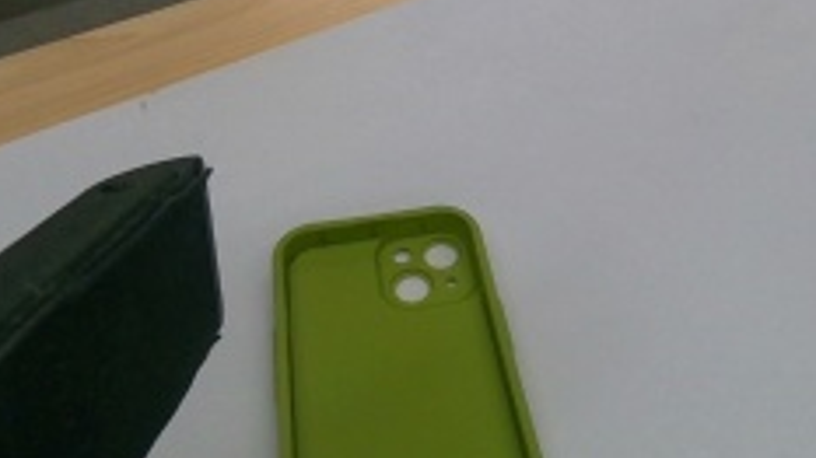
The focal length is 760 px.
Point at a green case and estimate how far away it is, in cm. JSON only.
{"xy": [411, 456], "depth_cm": 22.9}
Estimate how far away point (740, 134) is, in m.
0.349
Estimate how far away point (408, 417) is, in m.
0.239
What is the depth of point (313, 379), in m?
0.246
